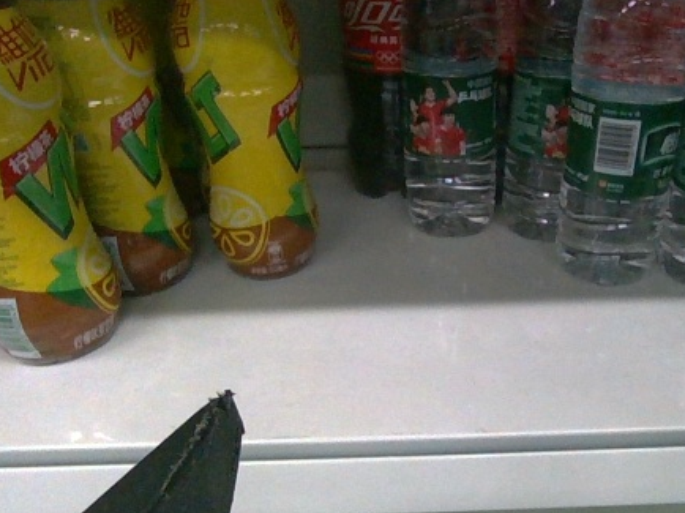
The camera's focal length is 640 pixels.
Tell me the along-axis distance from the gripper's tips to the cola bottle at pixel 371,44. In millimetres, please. 384 millimetres ahead.
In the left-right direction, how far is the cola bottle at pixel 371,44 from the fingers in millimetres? From here, 53 millimetres left.
